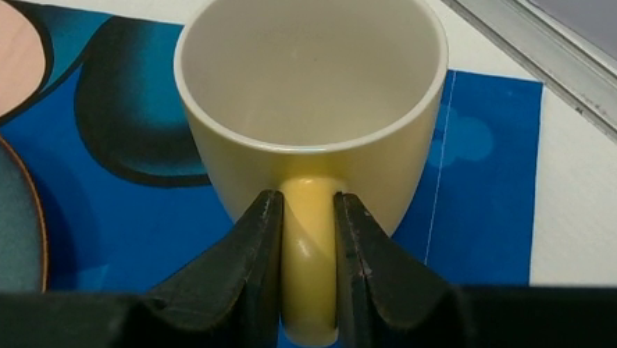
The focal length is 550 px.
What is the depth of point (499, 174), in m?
0.251
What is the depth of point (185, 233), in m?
0.242
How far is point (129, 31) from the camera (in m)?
0.313
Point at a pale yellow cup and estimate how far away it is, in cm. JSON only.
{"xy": [310, 68], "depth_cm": 19.6}
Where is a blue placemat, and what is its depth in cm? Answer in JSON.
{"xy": [100, 138], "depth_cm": 27.2}
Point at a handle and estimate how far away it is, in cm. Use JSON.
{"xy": [307, 231], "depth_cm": 12.5}
